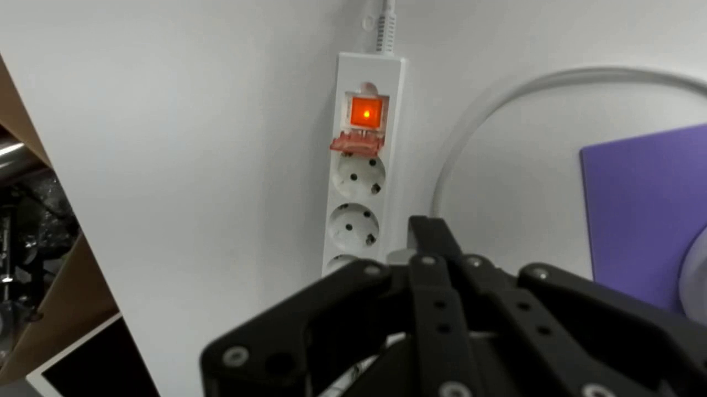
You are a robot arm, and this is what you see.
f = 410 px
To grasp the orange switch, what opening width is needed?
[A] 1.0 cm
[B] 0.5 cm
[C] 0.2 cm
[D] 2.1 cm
[D]

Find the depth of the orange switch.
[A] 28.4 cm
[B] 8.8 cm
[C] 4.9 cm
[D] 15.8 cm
[A]

